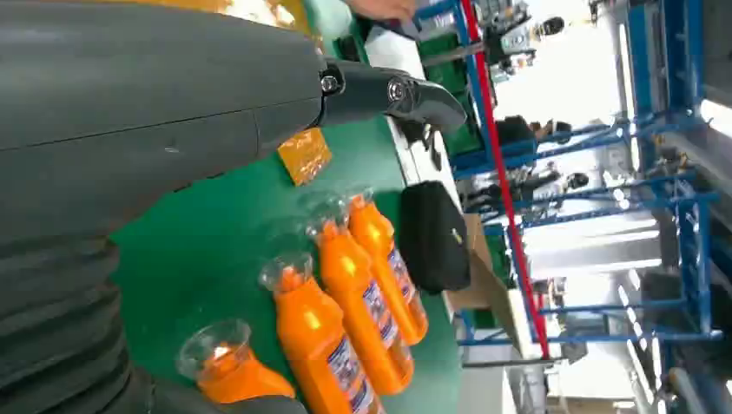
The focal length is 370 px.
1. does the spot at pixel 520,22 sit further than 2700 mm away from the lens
Yes.
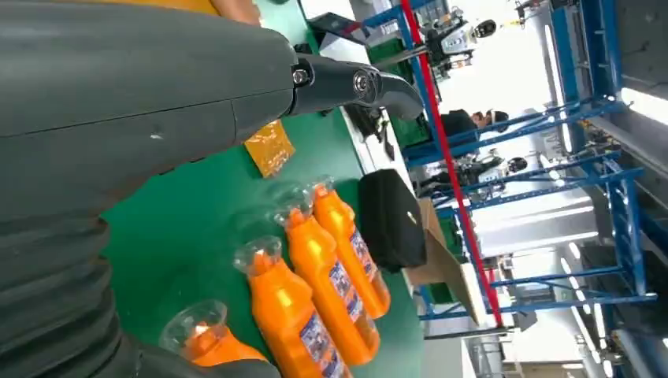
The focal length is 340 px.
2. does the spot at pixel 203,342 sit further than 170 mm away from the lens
Yes.
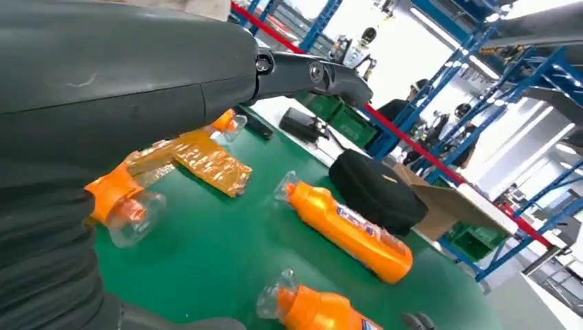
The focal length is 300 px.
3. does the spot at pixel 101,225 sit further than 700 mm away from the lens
No.
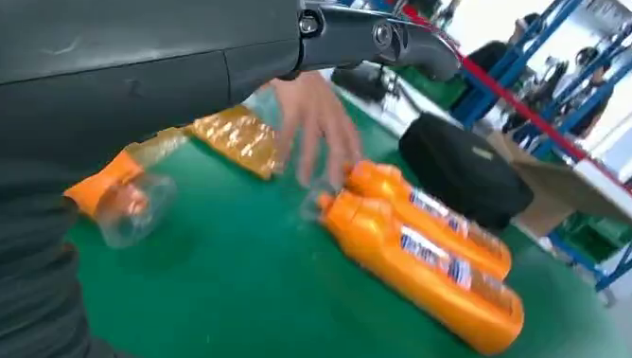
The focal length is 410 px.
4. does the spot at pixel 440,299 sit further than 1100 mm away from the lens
No.
